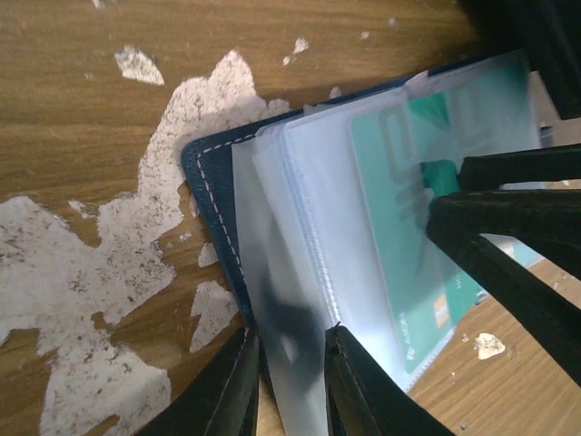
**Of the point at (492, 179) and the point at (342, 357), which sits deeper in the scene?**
The point at (492, 179)

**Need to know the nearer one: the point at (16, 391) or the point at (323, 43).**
The point at (16, 391)

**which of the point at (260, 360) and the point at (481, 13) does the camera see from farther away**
The point at (481, 13)

